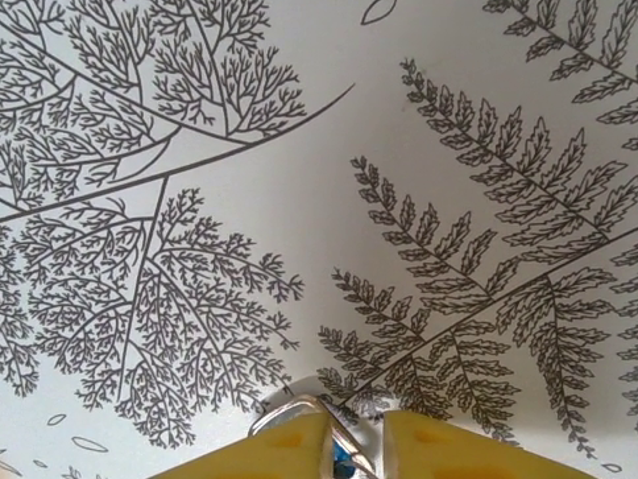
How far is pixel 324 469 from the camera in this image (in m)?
0.082

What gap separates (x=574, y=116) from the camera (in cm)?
8.0

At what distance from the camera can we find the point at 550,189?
0.083 metres

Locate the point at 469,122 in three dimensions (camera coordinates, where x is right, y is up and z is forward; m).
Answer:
(0.025, 0.020, 0.084)

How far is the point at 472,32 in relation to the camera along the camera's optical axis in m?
0.081

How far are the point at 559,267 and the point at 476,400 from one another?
3.0 centimetres

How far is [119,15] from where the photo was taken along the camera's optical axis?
0.316 ft

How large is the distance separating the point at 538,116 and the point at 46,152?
3.72 inches

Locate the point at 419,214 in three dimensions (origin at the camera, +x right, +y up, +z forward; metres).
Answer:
(0.018, 0.004, 0.090)

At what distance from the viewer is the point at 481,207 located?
0.087 meters

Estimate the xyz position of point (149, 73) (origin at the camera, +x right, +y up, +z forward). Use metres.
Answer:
(-0.031, 0.031, 0.097)

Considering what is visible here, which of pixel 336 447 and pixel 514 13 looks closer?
pixel 514 13

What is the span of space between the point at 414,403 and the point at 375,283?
2.5cm

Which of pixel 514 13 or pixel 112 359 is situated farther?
pixel 112 359

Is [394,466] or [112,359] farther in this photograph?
[112,359]

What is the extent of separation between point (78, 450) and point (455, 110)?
0.373 feet

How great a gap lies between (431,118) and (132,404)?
88 millimetres

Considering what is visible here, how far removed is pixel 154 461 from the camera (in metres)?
0.119

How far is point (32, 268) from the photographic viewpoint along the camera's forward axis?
0.115 m

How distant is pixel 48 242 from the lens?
112mm

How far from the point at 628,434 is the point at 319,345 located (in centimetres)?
5.9
